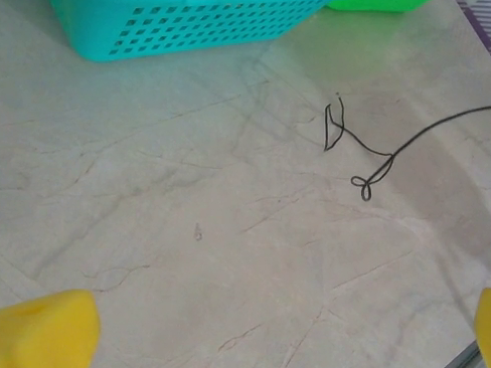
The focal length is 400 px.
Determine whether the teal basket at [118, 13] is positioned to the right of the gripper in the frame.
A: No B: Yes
A: No
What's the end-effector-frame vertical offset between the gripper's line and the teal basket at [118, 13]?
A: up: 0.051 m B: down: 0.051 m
A: up: 0.051 m
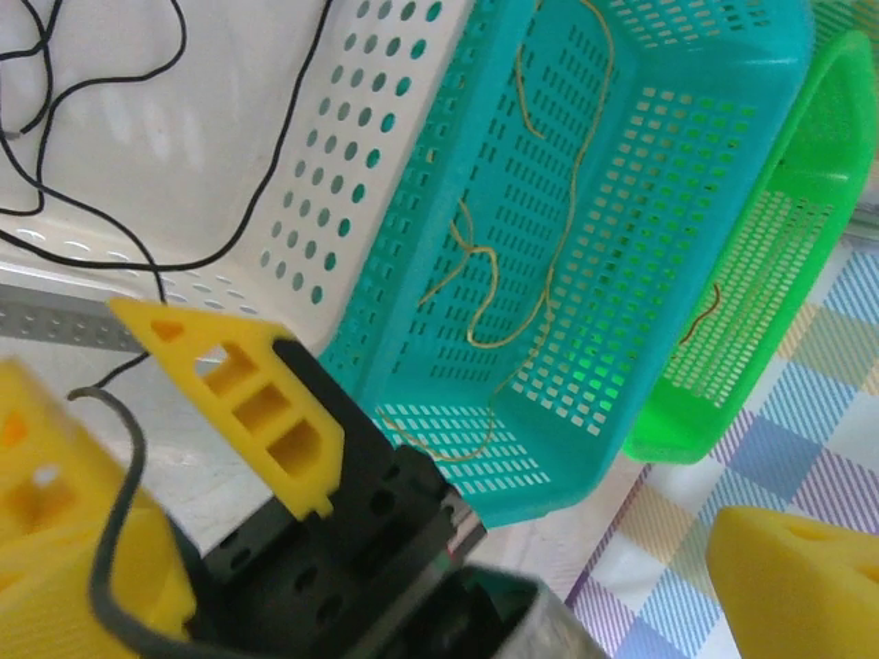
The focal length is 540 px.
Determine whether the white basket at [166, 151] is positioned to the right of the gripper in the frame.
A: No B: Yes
A: No
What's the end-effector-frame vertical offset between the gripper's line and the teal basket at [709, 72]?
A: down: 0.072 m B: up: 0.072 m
B: up: 0.072 m
